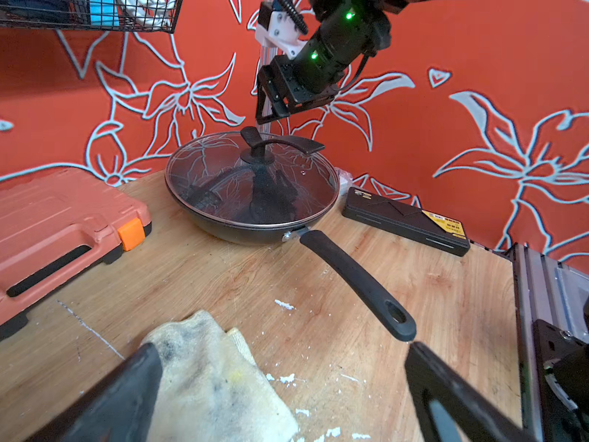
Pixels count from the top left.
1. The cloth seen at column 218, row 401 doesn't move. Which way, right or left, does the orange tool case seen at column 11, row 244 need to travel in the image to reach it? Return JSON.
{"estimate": "right"}
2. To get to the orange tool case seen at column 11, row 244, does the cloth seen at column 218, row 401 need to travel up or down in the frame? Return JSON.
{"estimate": "up"}
